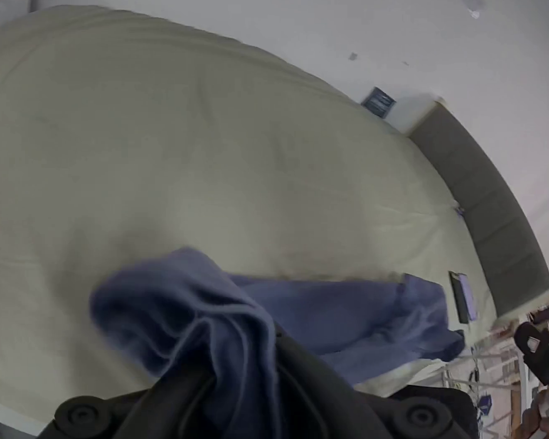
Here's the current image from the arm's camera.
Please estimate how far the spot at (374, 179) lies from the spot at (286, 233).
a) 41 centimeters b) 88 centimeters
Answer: a
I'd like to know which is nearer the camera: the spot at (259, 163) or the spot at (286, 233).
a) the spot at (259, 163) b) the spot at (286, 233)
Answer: b
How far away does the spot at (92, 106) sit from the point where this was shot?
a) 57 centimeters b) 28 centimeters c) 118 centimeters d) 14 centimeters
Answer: b
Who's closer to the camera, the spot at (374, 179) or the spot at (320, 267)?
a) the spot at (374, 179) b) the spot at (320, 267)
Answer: b
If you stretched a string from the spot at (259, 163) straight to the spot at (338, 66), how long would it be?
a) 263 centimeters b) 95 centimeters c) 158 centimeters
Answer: b
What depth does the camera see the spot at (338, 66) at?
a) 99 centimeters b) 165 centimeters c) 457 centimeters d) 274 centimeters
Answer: a
